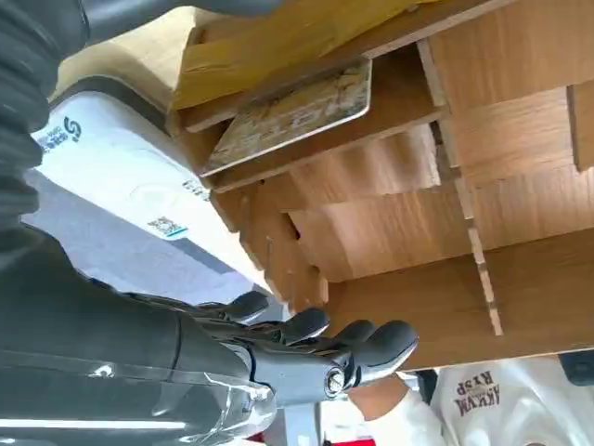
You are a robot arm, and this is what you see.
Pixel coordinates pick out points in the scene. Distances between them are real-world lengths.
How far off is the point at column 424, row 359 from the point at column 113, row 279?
approx. 2436 mm
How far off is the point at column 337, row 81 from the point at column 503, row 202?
approx. 133 mm
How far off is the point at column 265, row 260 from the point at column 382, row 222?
approx. 74 mm
